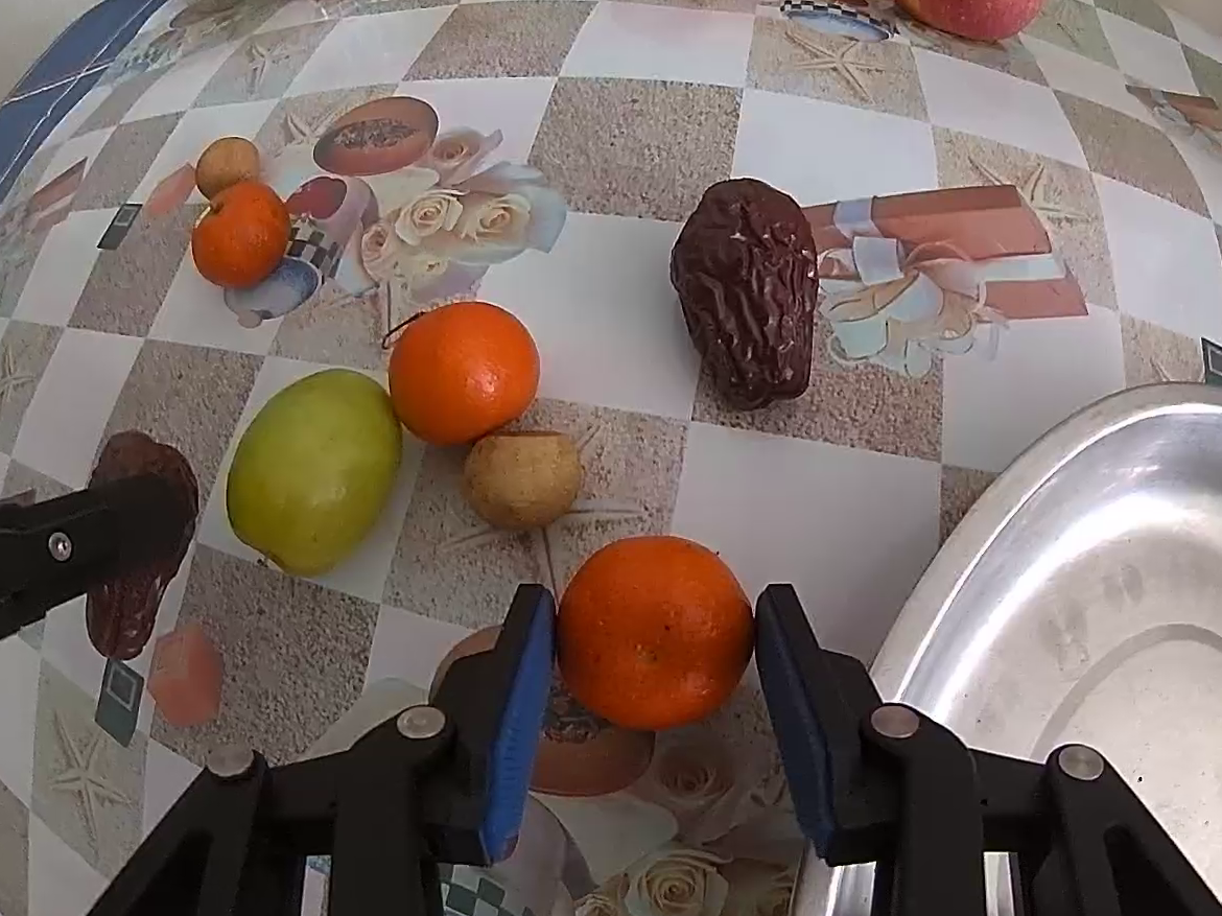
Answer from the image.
Query: What would you say the width of the wrinkled dark fruit at [745, 295] is? A rough figure will do. Answer in a sentence.
Result: Width-wise, the wrinkled dark fruit at [745, 295] comes in at 34 mm.
Query: Of the table at [820, 159] and the green fruit at [314, 467], which one is farther from the camera? Answer in a sentence.
Result: For the green fruit at [314, 467] versus the table at [820, 159], the deeper object is the table.
Query: For the log: distance between the metal bowl at [1175, 453] and the green fruit at [314, 467]? A rough figure will do. Answer in a sentence.
Result: The 3D distance between the metal bowl at [1175, 453] and the green fruit at [314, 467] comes to 217 mm.
